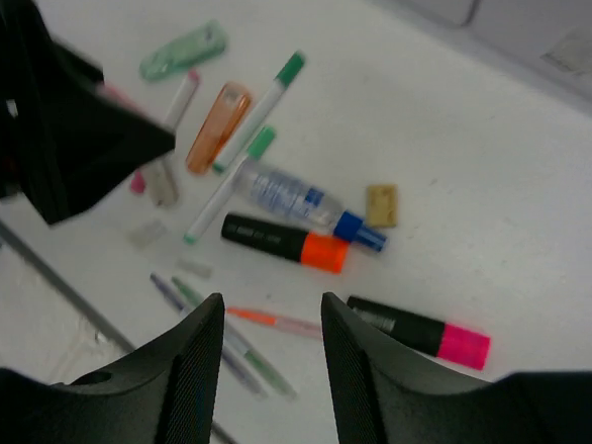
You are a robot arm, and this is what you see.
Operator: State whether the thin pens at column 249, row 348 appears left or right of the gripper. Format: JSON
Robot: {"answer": "left"}
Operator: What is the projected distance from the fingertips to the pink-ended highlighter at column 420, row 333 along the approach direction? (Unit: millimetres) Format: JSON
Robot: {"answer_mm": 53}
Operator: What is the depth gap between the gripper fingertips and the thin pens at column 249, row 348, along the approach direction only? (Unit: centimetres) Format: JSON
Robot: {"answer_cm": 6.3}
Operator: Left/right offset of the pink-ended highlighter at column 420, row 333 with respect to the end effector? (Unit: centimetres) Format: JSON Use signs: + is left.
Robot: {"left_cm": -10.7}
